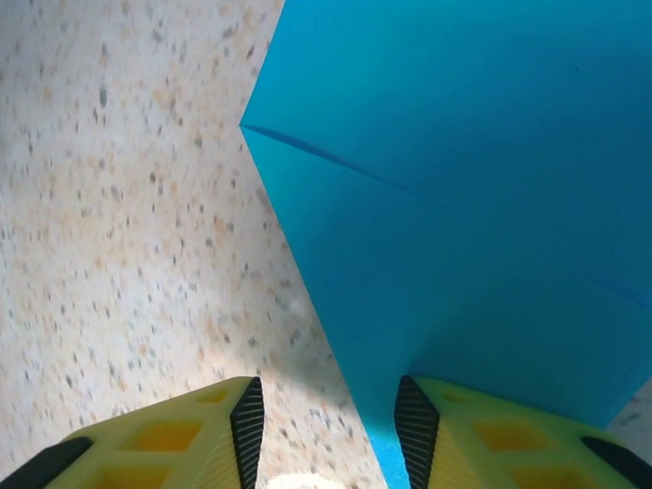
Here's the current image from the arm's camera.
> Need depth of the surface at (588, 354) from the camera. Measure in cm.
7.3 cm
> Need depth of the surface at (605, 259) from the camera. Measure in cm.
7.0 cm
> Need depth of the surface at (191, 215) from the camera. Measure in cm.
11.1 cm
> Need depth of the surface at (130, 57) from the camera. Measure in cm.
11.0 cm
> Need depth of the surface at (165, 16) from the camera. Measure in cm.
10.3 cm
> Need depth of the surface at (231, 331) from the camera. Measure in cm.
11.2 cm
